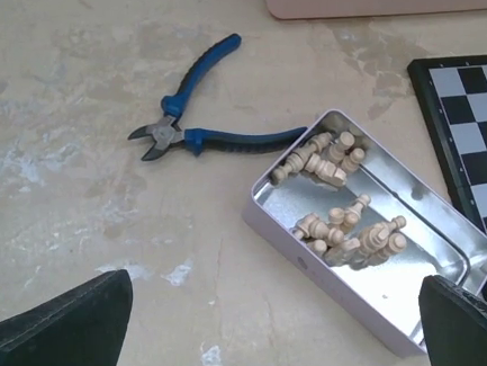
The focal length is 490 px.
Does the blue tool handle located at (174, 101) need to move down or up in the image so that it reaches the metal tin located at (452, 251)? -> down
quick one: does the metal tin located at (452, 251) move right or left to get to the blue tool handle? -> left
